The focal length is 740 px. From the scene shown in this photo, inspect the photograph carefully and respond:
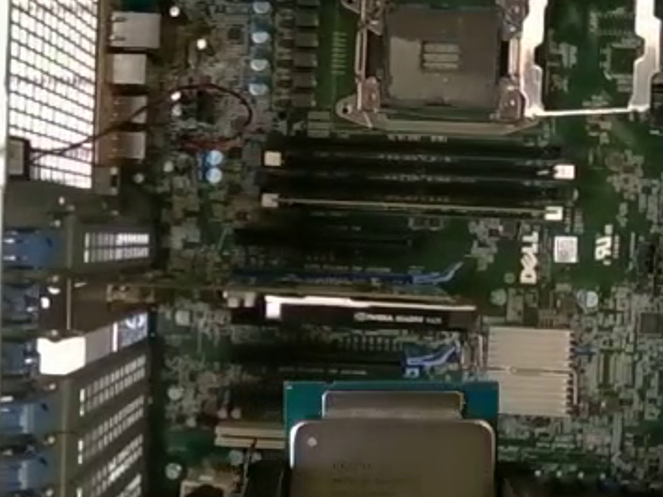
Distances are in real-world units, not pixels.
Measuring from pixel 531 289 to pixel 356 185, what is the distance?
104mm

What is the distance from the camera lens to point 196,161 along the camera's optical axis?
0.381m

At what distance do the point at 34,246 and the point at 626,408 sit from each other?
0.293 meters

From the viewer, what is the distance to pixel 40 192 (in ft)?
0.923

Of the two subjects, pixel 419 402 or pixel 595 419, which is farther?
pixel 595 419

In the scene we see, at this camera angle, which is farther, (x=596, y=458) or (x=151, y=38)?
(x=596, y=458)

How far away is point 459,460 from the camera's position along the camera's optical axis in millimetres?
154

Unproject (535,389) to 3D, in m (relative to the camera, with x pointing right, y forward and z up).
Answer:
(0.103, 0.371, -0.072)

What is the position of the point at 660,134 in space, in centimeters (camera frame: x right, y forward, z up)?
(16.7, 37.3, 5.8)

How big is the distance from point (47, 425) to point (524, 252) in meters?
0.238

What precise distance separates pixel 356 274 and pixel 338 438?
0.740 ft

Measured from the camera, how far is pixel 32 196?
0.271 meters

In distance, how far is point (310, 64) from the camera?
14.74 inches

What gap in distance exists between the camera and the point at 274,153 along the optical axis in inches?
14.21

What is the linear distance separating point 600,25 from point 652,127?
5.8 centimetres

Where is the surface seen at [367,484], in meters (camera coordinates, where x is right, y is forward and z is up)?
(0.008, 0.154, -0.050)

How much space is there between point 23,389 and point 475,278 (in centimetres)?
22.0

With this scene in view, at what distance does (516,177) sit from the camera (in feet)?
1.224

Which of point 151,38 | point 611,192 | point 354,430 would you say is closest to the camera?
point 354,430

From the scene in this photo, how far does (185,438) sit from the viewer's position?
1.260ft

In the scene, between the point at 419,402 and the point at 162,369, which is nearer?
the point at 419,402

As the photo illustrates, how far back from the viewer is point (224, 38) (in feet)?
1.249

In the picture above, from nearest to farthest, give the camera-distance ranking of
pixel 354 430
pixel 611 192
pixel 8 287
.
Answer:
pixel 354 430 < pixel 8 287 < pixel 611 192
